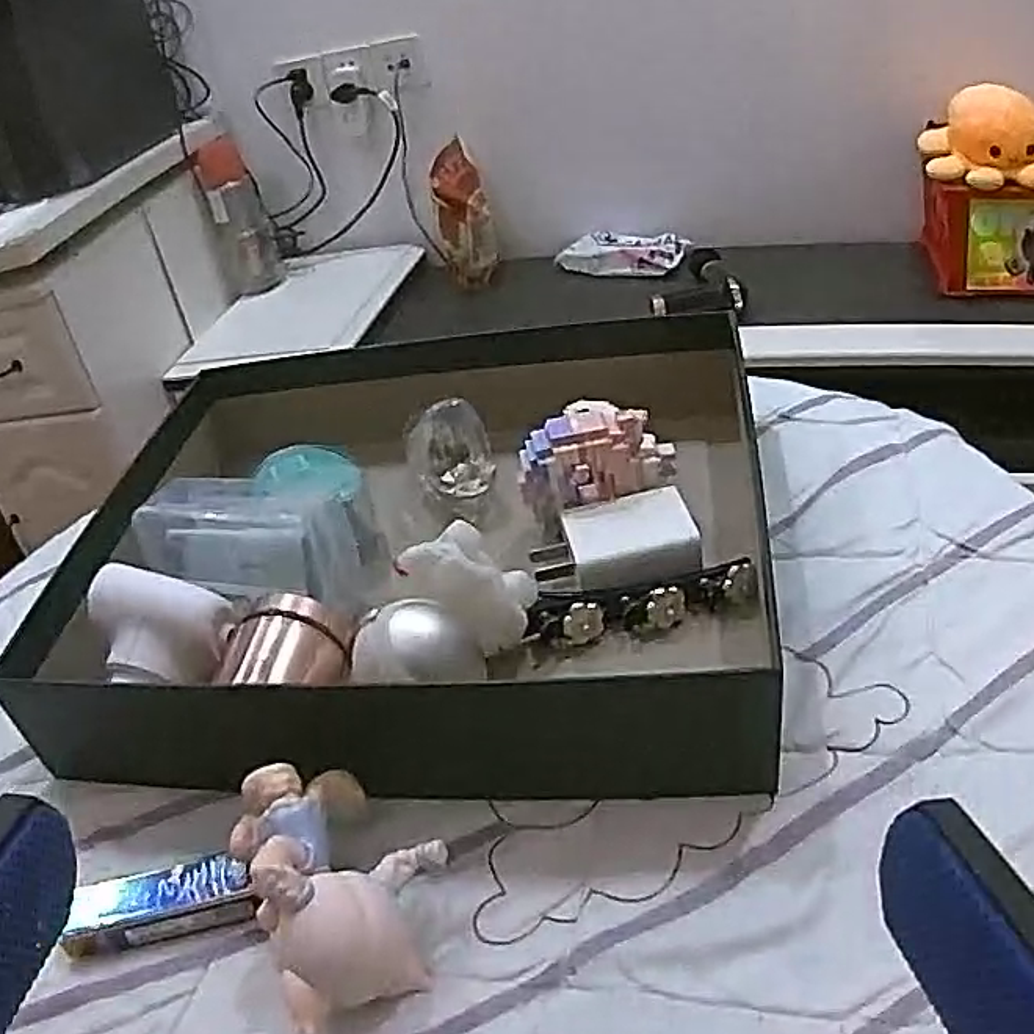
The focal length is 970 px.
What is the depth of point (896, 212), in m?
1.30
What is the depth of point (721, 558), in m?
0.38
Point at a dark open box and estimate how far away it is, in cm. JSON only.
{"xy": [394, 723], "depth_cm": 29.2}
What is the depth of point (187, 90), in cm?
145.5
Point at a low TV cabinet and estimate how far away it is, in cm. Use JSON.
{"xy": [976, 353], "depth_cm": 103.5}
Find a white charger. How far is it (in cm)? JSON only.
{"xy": [630, 538], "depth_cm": 36.4}
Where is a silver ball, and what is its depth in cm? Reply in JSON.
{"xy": [415, 641], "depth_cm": 31.7}
